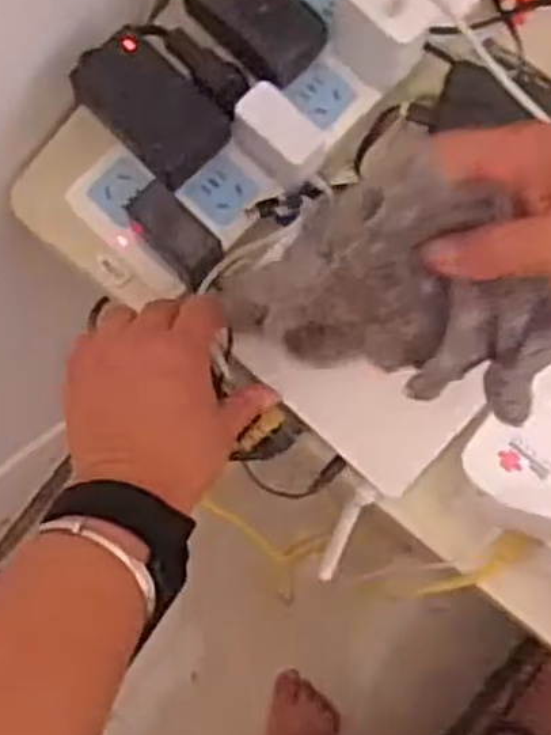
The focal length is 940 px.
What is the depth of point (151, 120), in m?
0.522
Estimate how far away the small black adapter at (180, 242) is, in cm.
53.3
